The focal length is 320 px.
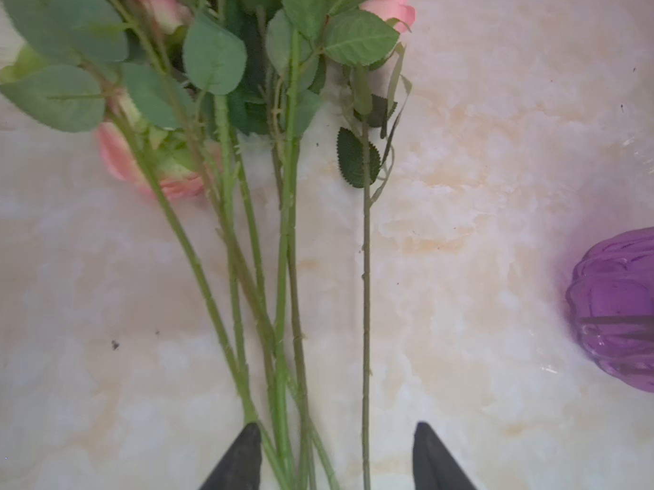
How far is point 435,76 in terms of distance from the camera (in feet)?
0.922

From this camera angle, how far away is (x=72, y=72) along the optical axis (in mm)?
185

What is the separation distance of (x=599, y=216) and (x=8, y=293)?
0.439 metres

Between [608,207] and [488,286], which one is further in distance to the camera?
[608,207]

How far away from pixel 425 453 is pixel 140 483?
7.54 inches

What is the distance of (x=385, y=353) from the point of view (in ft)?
0.715

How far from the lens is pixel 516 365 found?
22.6 centimetres

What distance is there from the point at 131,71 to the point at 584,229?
0.341 meters

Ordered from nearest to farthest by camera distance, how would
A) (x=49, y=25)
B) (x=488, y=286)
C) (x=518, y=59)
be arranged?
1. (x=49, y=25)
2. (x=488, y=286)
3. (x=518, y=59)

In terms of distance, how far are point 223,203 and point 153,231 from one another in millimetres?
66

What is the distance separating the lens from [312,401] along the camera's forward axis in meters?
0.205

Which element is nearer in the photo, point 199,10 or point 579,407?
point 199,10

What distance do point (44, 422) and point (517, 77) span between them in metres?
0.429

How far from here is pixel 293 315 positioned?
0.202m

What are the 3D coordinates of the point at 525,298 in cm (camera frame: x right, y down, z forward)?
(15.3, 3.9, 23.9)

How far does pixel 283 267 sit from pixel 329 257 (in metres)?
0.048

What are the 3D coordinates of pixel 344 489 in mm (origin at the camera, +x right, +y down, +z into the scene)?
(12, 145, 195)

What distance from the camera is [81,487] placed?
0.595 ft

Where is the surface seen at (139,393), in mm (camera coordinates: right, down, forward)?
(-116, 87, 196)

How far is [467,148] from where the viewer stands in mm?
266

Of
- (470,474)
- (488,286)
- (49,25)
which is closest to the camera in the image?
(49,25)

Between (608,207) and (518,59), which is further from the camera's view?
(518,59)

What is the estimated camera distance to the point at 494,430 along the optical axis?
213 mm
